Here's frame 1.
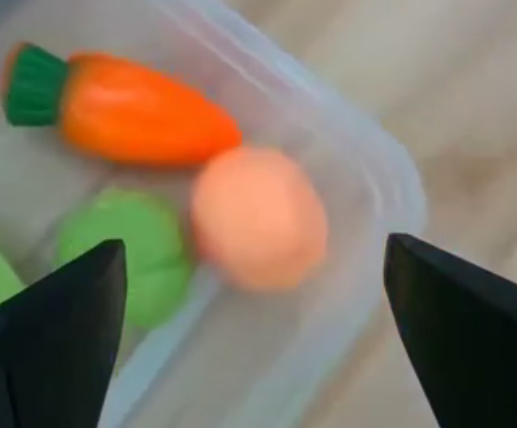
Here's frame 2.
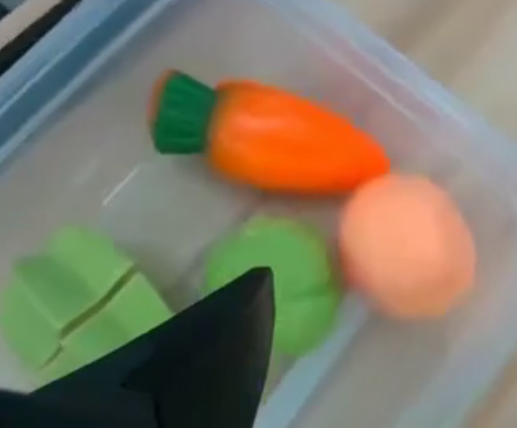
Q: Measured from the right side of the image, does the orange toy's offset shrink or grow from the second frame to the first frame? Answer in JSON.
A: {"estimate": "grow"}
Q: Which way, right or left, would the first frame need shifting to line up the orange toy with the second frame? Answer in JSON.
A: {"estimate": "right"}
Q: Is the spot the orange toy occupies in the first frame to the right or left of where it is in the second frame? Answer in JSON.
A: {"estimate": "left"}
